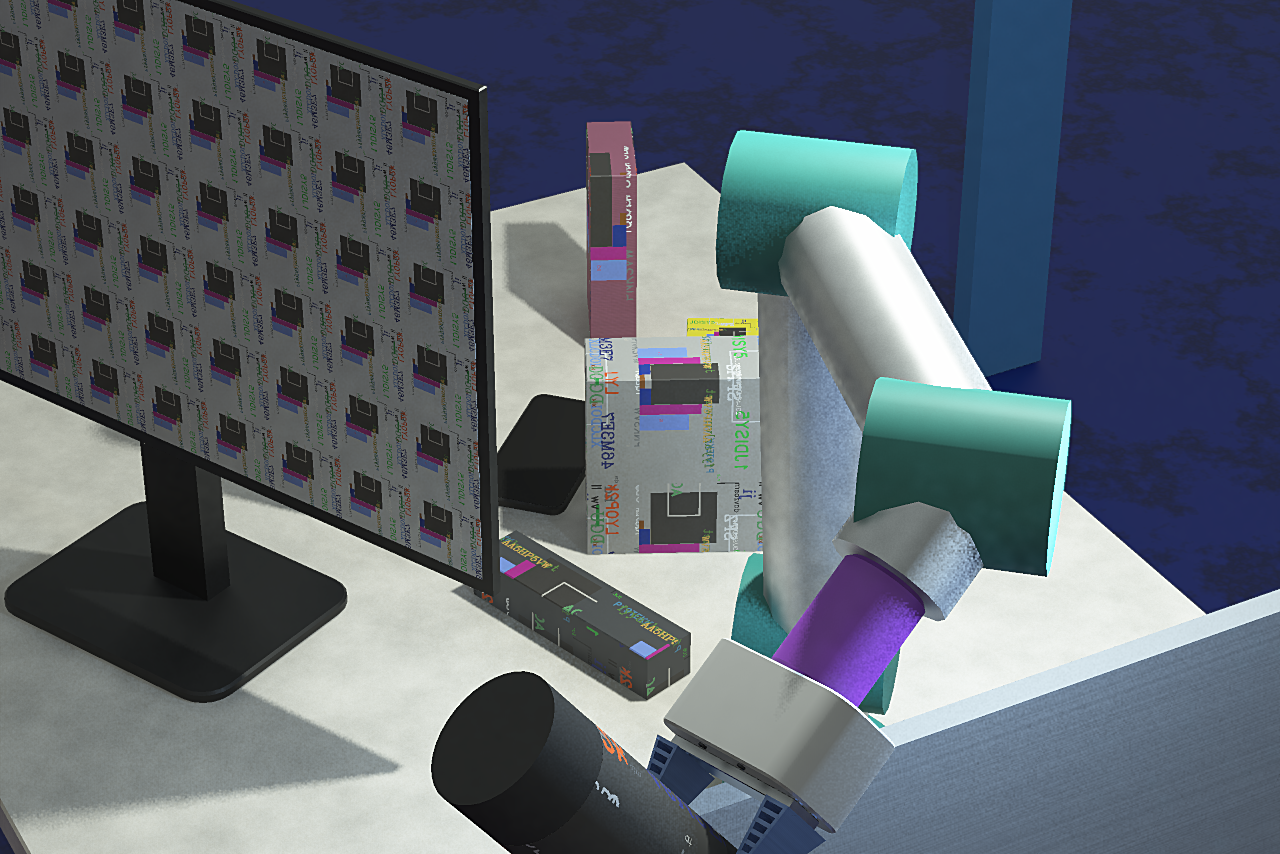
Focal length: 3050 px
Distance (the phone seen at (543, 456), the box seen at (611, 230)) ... 0.21 m.
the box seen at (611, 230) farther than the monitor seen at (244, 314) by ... 0.44 m.
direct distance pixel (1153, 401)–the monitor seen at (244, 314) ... 2.24 m.
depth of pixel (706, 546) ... 2.35 m.
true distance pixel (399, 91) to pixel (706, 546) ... 0.58 m.
